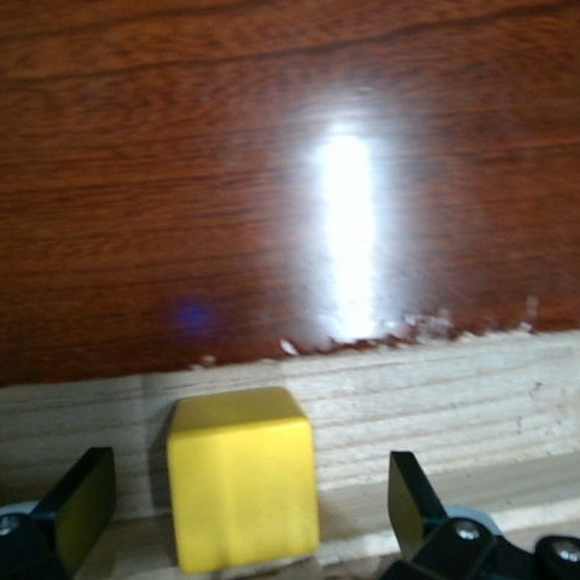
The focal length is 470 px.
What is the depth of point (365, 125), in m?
0.128
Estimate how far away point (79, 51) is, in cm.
11.9
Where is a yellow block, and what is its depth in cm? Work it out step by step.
Location: (242, 476)
Opposite edges: (171, 487), (314, 471)
Size in pixels = sqrt((314 - 171)^2 + (487 - 471)^2) = 144 px
Physical size: about 5.0 cm
Depth = focal length * physical size / size in pixels = 470 * 5.0 / 144 = 16.3 cm
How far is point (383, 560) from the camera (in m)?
0.184
